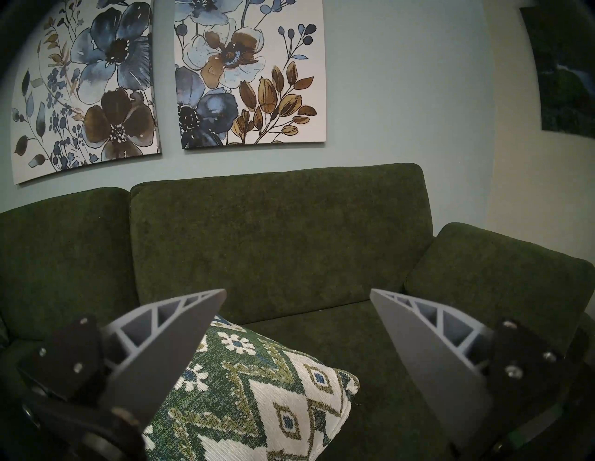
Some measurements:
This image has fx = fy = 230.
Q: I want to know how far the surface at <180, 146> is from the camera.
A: 34.7in.
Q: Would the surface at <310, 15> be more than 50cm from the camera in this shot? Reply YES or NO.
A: YES.
